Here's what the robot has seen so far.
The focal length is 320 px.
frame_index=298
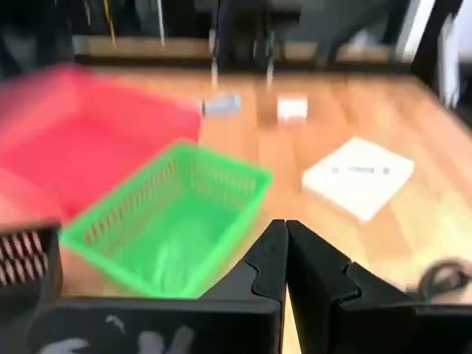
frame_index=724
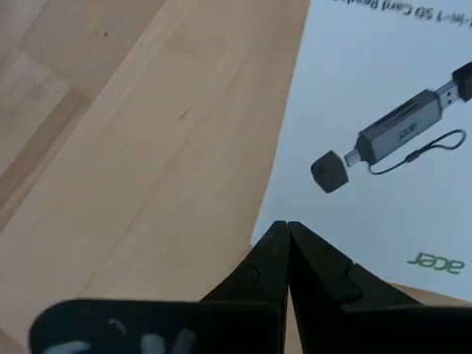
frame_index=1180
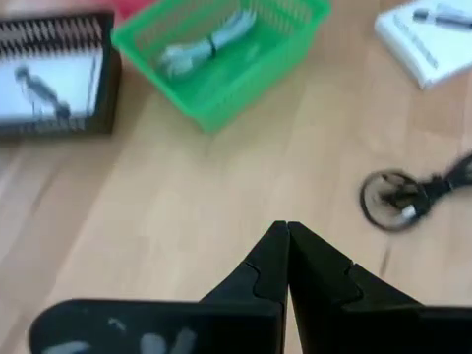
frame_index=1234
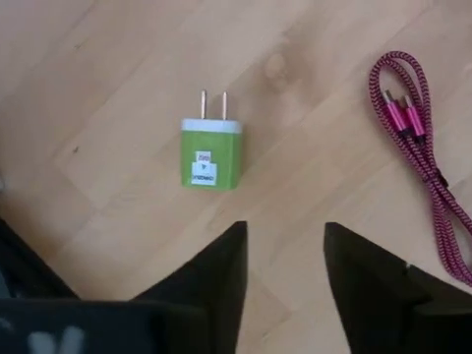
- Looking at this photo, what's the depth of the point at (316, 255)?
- 202 mm
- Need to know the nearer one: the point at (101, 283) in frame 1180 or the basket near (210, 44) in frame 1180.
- the point at (101, 283) in frame 1180
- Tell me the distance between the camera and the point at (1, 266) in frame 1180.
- 256 mm
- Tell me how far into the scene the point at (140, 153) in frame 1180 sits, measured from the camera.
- 286 mm
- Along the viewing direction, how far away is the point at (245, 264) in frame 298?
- 72 mm
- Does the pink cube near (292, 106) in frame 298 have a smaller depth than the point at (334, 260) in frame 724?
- no
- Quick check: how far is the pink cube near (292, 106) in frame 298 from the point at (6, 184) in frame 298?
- 363 mm
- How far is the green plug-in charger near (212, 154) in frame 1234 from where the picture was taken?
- 165 mm
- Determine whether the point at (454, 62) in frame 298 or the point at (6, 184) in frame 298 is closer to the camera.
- the point at (6, 184) in frame 298
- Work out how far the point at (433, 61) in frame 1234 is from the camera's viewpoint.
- 183 mm
